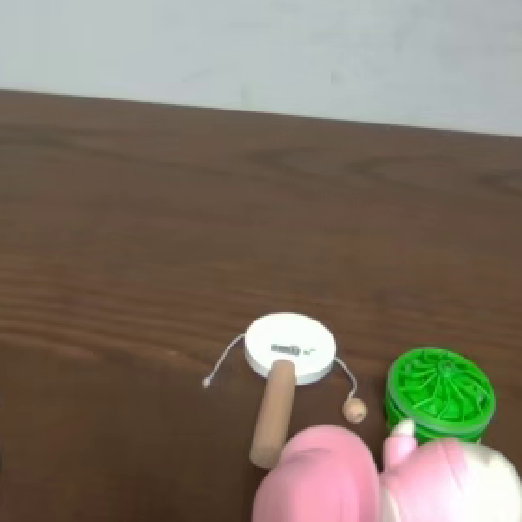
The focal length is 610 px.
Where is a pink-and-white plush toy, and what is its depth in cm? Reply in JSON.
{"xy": [443, 496], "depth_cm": 22.3}
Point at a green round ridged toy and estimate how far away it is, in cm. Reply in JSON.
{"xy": [439, 385], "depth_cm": 29.2}
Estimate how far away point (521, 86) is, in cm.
57.6
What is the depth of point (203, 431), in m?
0.289
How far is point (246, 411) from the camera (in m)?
0.301
